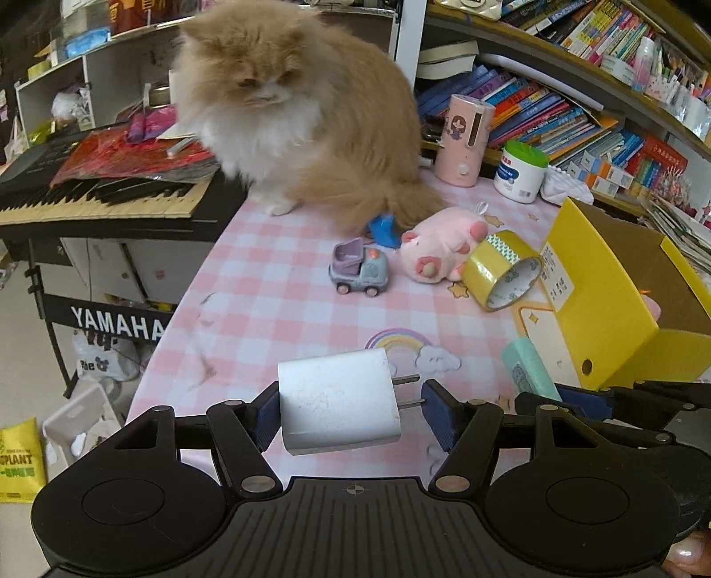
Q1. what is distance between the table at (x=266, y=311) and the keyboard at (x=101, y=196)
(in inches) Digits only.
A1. 14.8

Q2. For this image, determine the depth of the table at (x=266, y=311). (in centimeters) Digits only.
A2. 32.0

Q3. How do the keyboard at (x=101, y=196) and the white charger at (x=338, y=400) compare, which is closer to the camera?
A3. white charger

